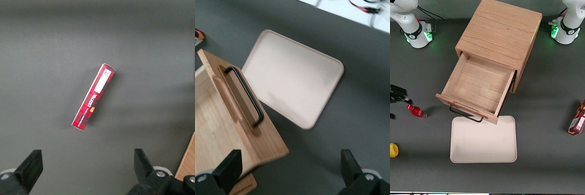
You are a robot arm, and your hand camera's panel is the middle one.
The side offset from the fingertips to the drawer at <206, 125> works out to twenty-four centimetres to the left.
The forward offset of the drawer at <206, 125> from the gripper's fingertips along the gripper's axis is twenty-nine centimetres.
